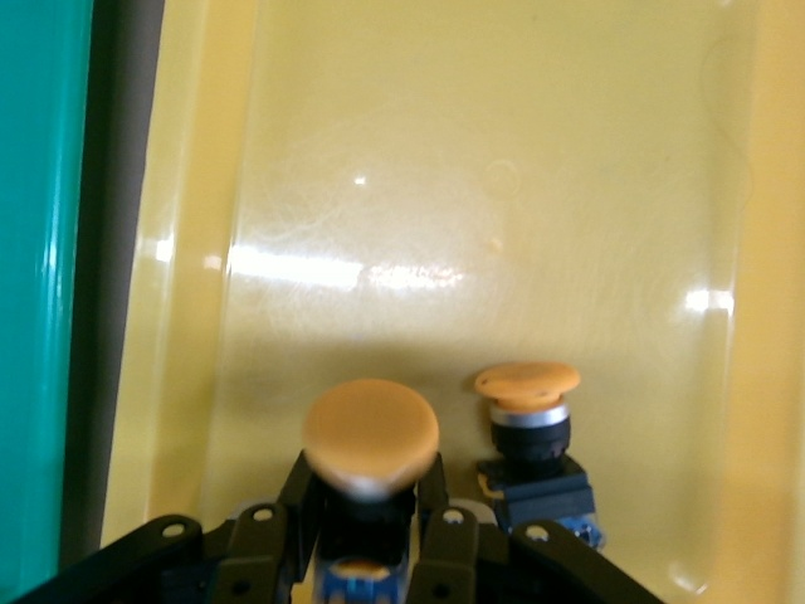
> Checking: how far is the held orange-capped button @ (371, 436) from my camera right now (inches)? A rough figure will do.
5 inches
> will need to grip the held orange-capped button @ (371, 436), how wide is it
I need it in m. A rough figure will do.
0.04 meters
